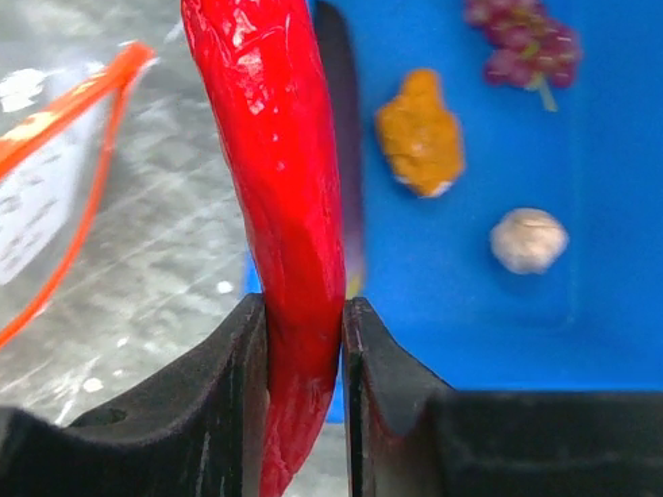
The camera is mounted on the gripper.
<question>If a tool sweeps the pale bulb leftward in the camera image, does the pale bulb get closer to the red pepper at pixel (x=268, y=118)?</question>
<answer>yes</answer>
<question>Suppose the pale bulb and the red pepper at pixel (x=268, y=118) were shifted, keeping their distances from the camera, so it looked straight through both. Which would be at the back, the pale bulb or the red pepper at pixel (x=268, y=118)?</question>
<answer>the pale bulb</answer>
<question>To shift a zoomed-in viewing window from the red pepper at pixel (x=268, y=118) over to the pale bulb, would the window move right or left?</question>
<answer>right</answer>
